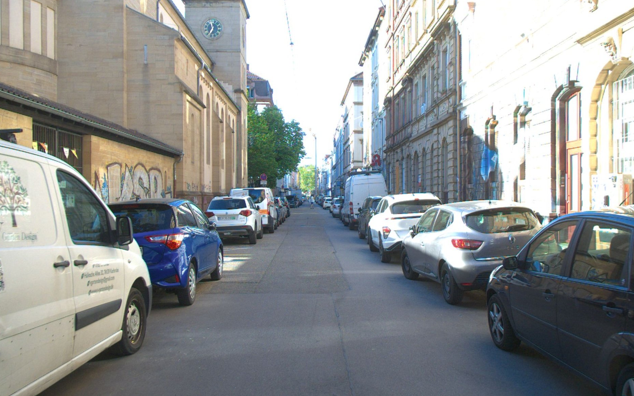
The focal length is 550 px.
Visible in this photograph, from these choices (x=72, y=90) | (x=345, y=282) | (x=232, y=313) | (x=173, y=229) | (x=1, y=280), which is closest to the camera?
(x=1, y=280)

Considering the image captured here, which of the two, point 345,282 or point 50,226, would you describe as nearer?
point 50,226

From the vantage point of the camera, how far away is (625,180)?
9.86 meters

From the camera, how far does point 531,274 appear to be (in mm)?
5117

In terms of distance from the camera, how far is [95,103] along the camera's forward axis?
26.0 metres

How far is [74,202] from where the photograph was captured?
438 cm

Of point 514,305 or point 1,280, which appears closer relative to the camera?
point 1,280

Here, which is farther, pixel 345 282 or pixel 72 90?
pixel 72 90

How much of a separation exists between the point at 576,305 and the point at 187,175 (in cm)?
2512

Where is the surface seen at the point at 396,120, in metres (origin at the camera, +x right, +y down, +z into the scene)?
(5.42, -5.03, 37.36)

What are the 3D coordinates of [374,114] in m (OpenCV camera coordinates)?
(5.26, -7.20, 49.71)

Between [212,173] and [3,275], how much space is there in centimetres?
3430

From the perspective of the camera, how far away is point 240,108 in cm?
4832

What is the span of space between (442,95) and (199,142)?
1402cm

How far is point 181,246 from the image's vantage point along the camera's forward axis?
298 inches

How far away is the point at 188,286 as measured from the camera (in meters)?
7.69

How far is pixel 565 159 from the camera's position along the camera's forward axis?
13.3 metres

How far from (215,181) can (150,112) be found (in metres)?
11.2

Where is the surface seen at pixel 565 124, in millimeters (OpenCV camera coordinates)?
(6057, -1704, 13321)

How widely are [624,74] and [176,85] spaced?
20.4 m

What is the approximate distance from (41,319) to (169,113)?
23922 mm

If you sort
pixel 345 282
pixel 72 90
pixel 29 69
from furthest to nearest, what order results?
pixel 72 90, pixel 29 69, pixel 345 282

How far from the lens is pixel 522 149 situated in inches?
624
